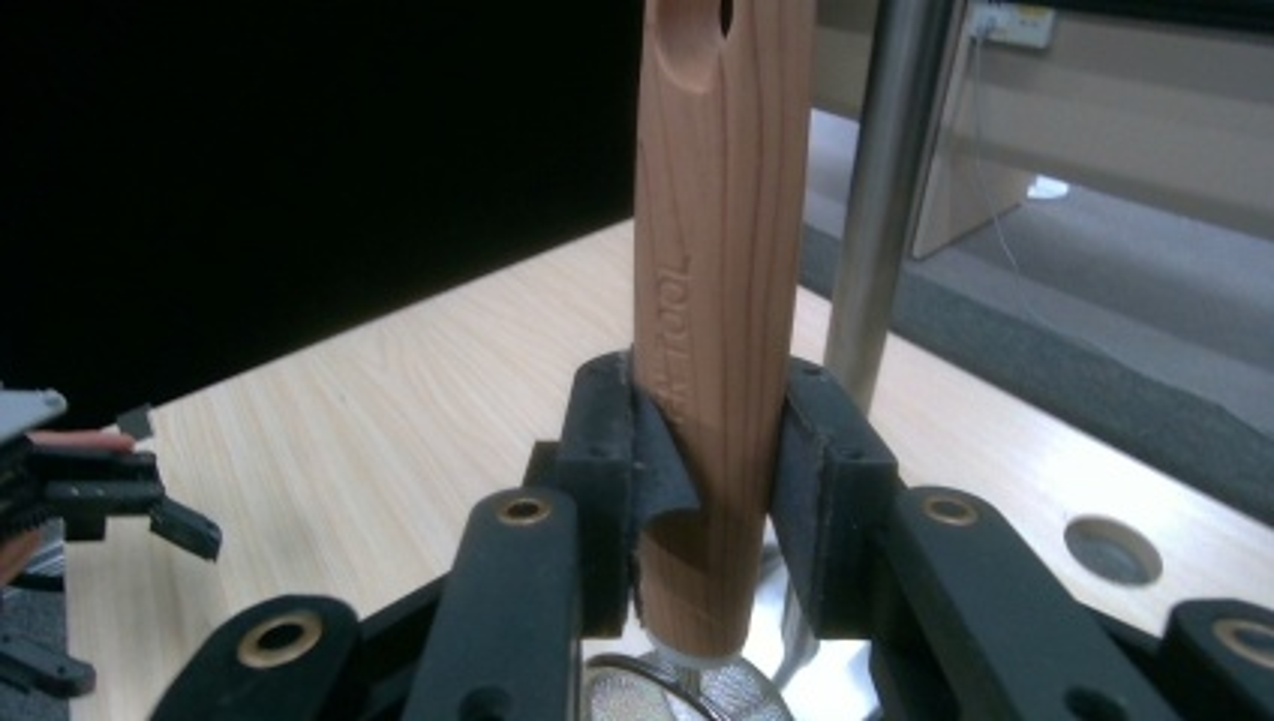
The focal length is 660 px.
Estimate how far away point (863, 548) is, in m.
0.077
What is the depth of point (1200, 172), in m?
1.446
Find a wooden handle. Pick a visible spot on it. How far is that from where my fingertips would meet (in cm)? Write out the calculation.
Where the fingertips would meet: pixel (687, 398), depth ≈ 11.2 cm
Wooden handle: pixel (722, 115), depth ≈ 7.5 cm
Forward = object depth - fingertip depth = 7.5 - 11.2 = -3.7 cm
Right of the fingertips ≈ 0.1 cm
Down from the fingertips ≈ -3.5 cm
Total distance = sqrt(forward^2 + right^2 + down^2) = sqrt((-3.7)^2 + 0.1^2 + (-3.5)^2) = 5.1 cm
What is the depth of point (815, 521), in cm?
7.8
